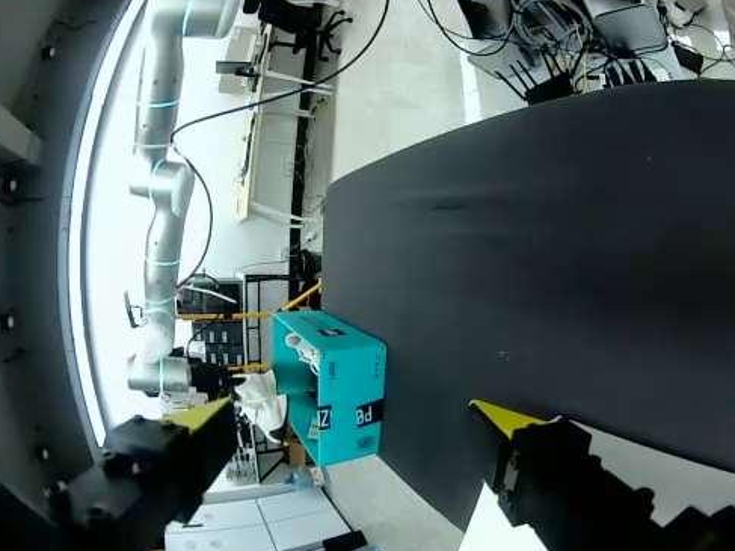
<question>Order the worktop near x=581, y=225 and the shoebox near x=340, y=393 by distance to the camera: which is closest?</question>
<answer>the worktop</answer>
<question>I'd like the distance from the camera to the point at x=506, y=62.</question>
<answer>around 0.88 m</answer>
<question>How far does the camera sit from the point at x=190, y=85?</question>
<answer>around 2.70 m</answer>
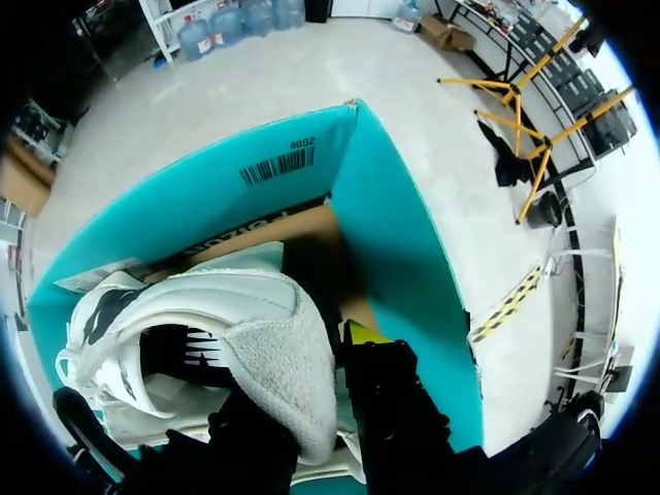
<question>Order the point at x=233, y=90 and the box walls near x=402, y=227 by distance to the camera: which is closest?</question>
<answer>the box walls near x=402, y=227</answer>
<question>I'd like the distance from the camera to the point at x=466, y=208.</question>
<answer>around 1.13 m</answer>
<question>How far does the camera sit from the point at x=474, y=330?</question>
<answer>around 1.03 m</answer>
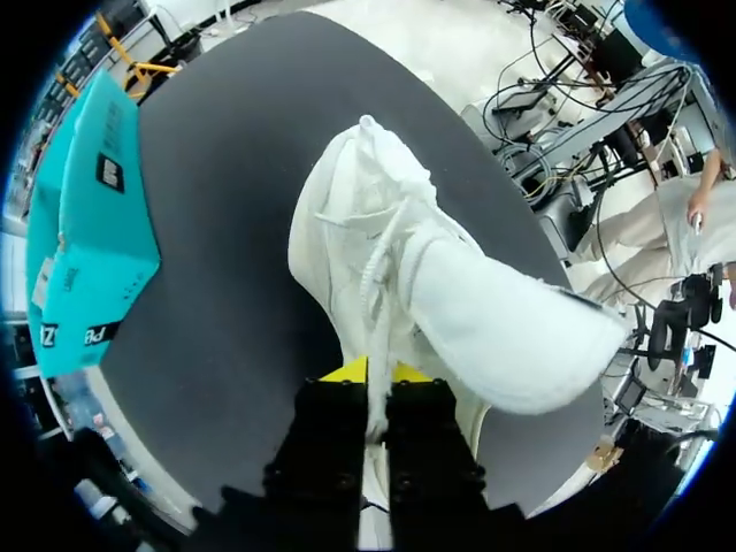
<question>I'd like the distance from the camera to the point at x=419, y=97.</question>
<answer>around 0.26 m</answer>
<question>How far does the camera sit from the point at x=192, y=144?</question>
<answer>around 0.22 m</answer>
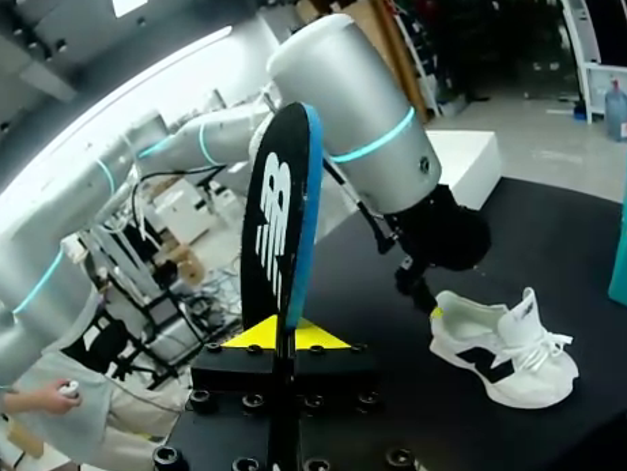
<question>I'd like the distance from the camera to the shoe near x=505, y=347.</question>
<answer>around 0.33 m</answer>
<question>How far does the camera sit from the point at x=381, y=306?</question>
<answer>around 0.61 m</answer>
